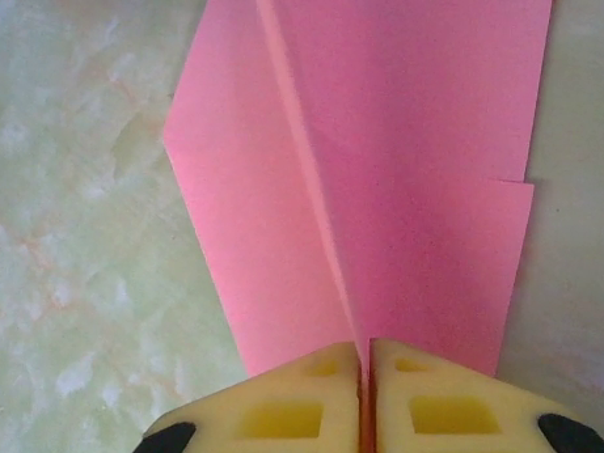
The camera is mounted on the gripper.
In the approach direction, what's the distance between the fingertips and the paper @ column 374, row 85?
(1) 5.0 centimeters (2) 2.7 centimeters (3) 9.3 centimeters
1
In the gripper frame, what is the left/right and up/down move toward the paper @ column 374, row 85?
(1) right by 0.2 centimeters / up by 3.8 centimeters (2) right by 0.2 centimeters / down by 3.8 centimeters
1
